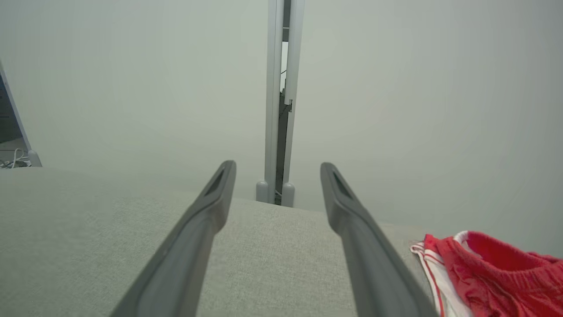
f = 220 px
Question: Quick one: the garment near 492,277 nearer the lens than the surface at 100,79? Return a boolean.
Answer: True

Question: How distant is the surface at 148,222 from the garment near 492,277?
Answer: About 41.0 cm.

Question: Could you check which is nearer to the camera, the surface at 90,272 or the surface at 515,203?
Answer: The surface at 90,272.

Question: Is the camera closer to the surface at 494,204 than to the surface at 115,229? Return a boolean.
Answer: False

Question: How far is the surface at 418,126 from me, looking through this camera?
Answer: About 55.1 cm.

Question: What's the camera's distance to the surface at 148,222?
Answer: About 31.0 cm.

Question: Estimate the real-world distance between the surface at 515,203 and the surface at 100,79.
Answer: About 129.5 cm.

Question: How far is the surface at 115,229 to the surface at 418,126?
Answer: About 66.4 cm.

